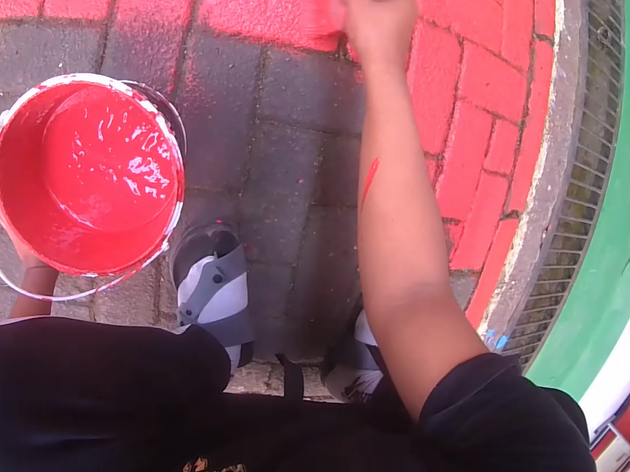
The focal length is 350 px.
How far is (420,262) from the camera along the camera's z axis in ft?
1.04

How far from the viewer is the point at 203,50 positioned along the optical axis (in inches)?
15.21

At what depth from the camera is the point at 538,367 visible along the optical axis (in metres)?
1.02

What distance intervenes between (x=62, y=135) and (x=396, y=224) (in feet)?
1.19

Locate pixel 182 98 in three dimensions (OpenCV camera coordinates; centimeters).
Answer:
(-16.6, -17.4, 40.2)

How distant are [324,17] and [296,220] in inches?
11.37

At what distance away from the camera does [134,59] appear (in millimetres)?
358

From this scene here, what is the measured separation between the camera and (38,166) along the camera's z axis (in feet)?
0.96

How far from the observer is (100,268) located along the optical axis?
281 millimetres

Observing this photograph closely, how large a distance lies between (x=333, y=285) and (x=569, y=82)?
0.74 meters

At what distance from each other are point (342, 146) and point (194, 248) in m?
0.25

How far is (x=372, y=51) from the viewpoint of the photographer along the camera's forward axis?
30.2cm

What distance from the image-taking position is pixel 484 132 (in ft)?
1.90

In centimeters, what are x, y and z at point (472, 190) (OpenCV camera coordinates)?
(30.1, -7.7, 61.9)

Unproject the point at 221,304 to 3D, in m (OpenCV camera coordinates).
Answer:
(-0.129, 0.099, 0.481)

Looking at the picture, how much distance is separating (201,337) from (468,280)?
54.2cm

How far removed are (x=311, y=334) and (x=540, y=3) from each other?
2.729 feet

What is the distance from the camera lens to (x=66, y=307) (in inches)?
18.24
